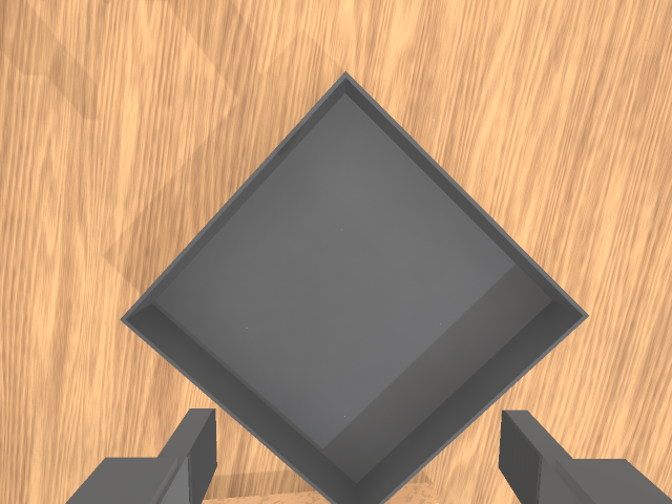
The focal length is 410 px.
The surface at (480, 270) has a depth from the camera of 267 millimetres.
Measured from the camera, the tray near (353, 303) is 272 millimetres away.
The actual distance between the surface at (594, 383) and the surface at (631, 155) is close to 152 millimetres.
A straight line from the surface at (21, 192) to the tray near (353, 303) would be 227 millimetres long.
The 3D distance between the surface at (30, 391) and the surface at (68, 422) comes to 34 millimetres.
